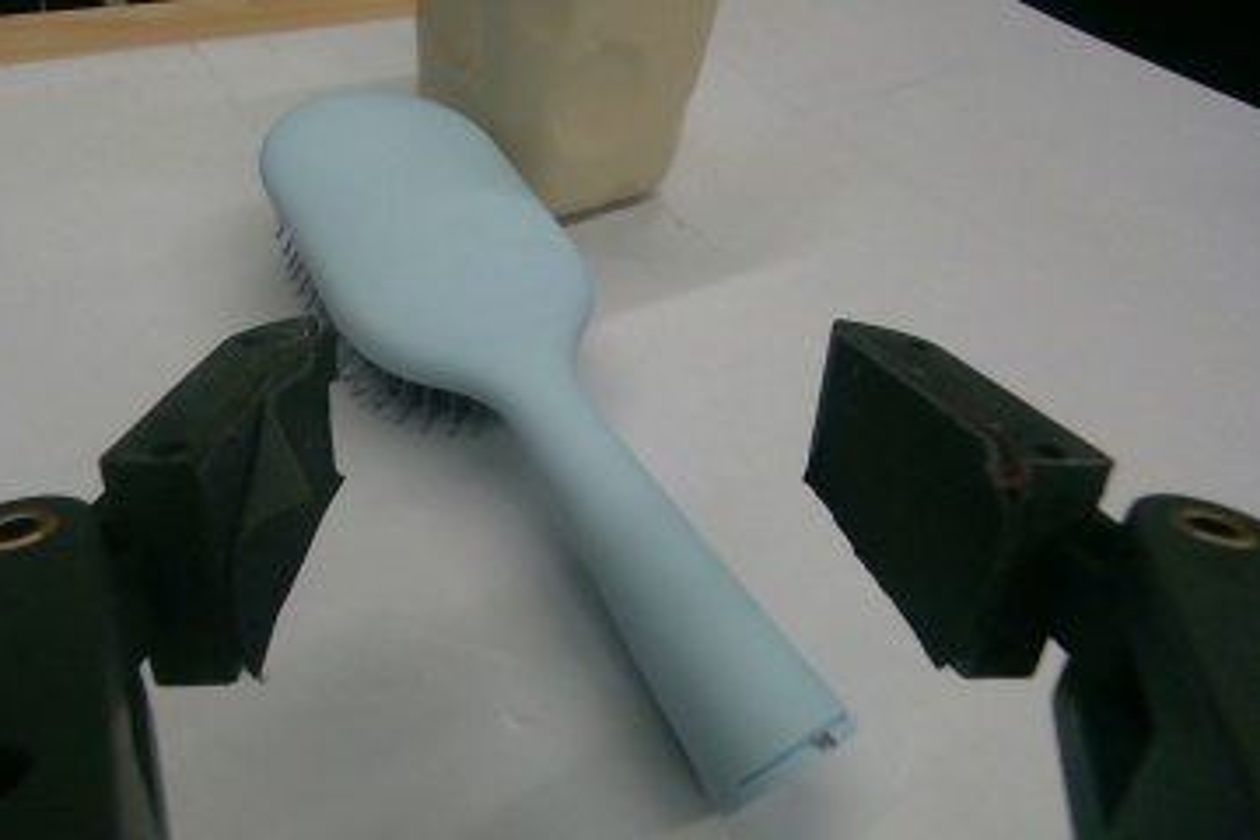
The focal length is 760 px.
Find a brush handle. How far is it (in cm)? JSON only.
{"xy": [754, 712], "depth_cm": 13.6}
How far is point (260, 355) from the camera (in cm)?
9.6
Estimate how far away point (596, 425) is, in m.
0.176
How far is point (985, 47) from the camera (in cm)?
45.4
